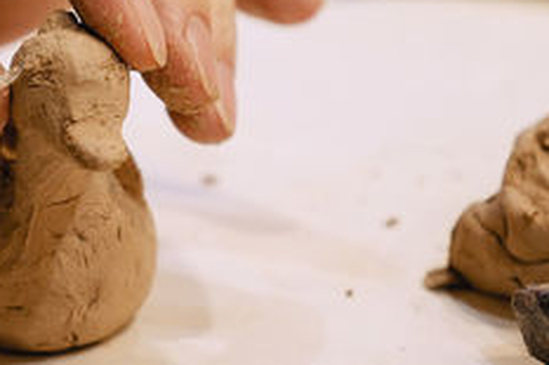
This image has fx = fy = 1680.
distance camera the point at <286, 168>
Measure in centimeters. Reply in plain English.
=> 36.7 cm from the camera.
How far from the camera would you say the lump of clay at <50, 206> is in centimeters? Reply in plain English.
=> 29.7 cm, roughly.
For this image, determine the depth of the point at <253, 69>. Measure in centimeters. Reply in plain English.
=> Depth: 41.3 cm.
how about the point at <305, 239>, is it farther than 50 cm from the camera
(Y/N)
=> N
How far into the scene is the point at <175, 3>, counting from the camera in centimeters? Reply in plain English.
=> 30.3 cm, roughly.
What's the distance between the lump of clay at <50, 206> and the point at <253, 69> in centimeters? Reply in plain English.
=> My estimate is 12.7 cm.
